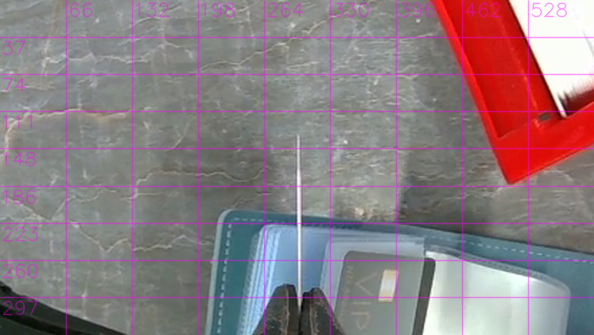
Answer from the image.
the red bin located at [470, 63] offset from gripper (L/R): Right 2.3 inches.
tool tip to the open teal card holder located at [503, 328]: 3.4 inches.
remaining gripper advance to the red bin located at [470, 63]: 3.2 inches.
